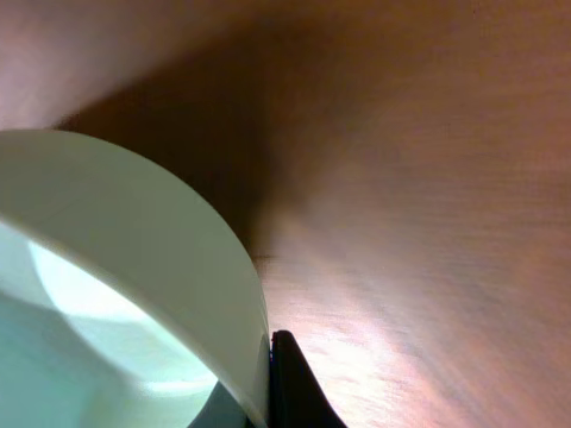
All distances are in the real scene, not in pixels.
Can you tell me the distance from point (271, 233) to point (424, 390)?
0.083m

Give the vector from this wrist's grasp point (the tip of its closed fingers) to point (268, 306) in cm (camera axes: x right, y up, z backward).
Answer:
(-0.1, 0.3, -3.3)

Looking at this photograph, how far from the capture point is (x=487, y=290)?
0.388 ft

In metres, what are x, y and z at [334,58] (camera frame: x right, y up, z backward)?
(0.012, 0.037, -0.092)

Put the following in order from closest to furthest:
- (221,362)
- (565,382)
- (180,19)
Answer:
1. (221,362)
2. (180,19)
3. (565,382)

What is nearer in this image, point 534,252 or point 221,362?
point 221,362

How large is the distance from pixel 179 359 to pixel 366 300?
6.4 centimetres

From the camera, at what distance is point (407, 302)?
4.83 inches

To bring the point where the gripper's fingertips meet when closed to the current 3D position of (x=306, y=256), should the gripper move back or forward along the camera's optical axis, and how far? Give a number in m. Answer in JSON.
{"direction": "forward", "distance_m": 0.023}

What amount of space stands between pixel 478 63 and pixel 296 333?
96 mm

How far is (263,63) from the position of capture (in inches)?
3.69

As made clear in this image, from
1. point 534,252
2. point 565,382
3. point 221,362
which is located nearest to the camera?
point 221,362

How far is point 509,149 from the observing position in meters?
0.098

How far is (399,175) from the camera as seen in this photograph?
0.341 ft

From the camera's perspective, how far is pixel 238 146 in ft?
0.341

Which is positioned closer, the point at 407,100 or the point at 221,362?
the point at 221,362

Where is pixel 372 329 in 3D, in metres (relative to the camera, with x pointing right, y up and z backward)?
(0.029, -0.039, -0.129)

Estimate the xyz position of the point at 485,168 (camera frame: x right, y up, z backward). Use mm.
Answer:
(51, 12, -101)

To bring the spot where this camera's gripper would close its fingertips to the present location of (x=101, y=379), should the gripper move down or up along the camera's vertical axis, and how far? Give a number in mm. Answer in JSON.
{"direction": "down", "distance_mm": 23}

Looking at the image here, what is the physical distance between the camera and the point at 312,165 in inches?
4.12

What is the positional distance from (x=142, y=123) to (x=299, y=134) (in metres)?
0.043

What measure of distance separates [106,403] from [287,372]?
0.090 m

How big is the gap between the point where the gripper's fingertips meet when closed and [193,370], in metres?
0.044

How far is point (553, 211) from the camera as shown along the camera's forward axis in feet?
0.344

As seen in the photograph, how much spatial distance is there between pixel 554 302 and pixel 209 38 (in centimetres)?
12.4

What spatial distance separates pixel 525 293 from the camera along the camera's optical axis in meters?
0.117

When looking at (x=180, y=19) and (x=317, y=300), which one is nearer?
(x=180, y=19)
